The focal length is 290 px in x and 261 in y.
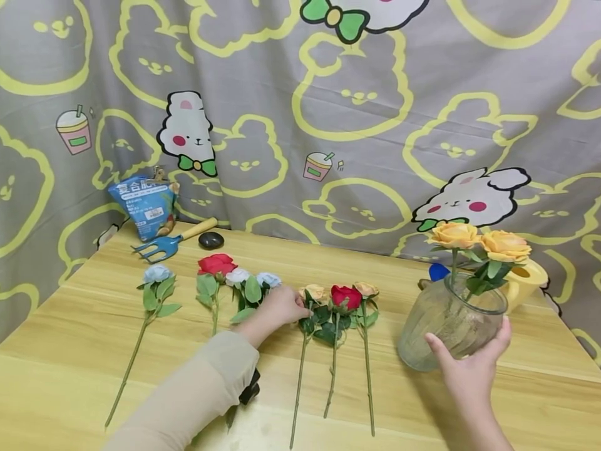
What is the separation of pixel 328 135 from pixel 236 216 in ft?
1.000

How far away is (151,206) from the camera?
2.042 feet

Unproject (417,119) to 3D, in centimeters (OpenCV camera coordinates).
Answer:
(20.7, -20.8, 53.3)

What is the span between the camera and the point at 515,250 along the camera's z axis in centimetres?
37.2

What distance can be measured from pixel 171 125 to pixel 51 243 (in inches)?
13.07

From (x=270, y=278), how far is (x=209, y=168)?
30.7 centimetres

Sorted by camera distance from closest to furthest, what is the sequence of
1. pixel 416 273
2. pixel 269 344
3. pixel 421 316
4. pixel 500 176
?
pixel 421 316, pixel 269 344, pixel 500 176, pixel 416 273

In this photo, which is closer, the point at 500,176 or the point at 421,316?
the point at 421,316

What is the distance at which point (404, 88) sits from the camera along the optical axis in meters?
0.499

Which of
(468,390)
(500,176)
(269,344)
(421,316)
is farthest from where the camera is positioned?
(500,176)

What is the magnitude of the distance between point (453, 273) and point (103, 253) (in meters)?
0.658

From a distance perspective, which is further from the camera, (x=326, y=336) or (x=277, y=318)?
(x=326, y=336)

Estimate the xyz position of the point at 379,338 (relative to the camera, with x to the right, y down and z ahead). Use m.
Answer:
(0.142, 0.227, 0.537)

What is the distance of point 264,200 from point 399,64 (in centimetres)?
37.8

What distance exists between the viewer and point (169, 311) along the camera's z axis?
0.513 m

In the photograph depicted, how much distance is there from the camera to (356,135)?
1.802ft

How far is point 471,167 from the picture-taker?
554 mm

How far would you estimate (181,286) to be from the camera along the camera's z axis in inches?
22.08

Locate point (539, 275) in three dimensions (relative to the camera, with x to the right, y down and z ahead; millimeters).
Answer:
(453, 105, 587)

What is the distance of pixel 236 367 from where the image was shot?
342mm

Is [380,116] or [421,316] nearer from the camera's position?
[421,316]

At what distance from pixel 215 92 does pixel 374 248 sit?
52.2 cm

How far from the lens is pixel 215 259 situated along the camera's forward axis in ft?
1.836
